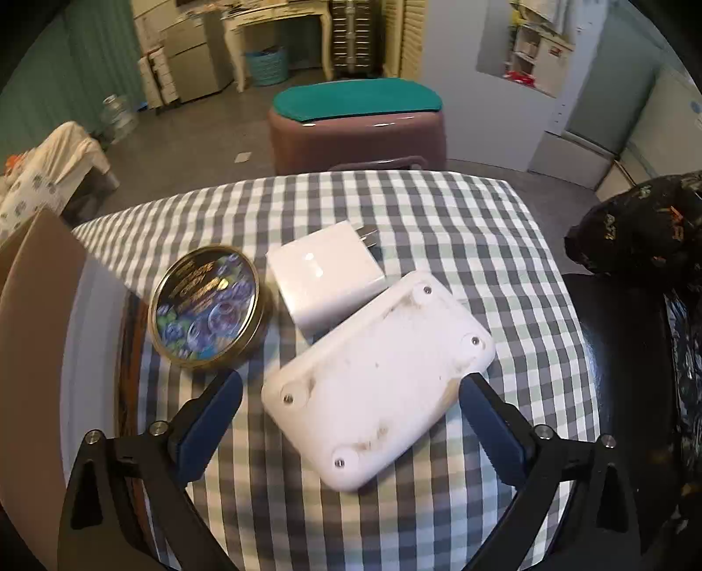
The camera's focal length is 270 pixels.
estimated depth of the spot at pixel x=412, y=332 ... 12.4 centimetres
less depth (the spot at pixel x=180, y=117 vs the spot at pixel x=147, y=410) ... the spot at pixel x=147, y=410
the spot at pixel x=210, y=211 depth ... 19.4 centimetres
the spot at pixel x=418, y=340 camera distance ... 12.2 centimetres
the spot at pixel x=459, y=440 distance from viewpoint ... 12.0 centimetres
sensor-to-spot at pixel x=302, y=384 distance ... 11.3 centimetres
